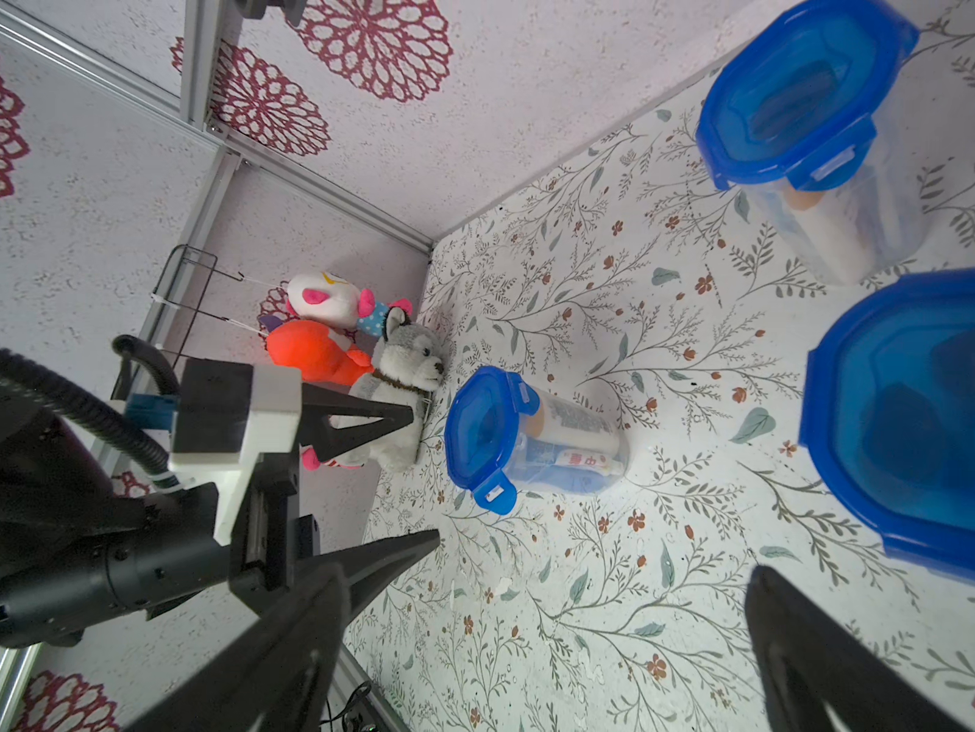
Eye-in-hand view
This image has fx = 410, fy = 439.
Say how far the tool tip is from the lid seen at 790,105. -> 24.1 cm
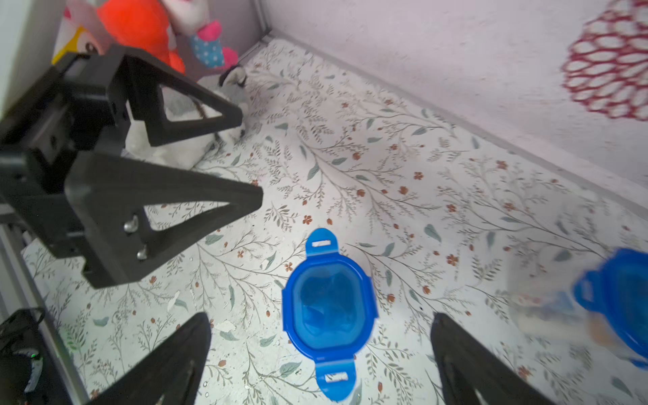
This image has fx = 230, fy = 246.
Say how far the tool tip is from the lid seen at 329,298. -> 13.2 cm
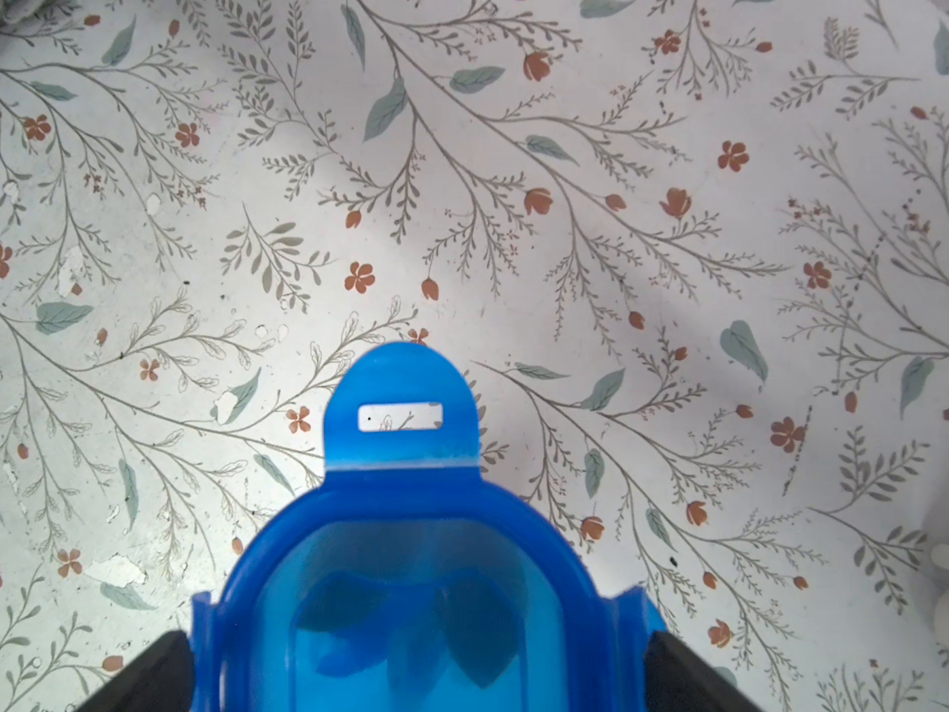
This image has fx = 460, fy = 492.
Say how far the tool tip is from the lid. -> 0.5 cm
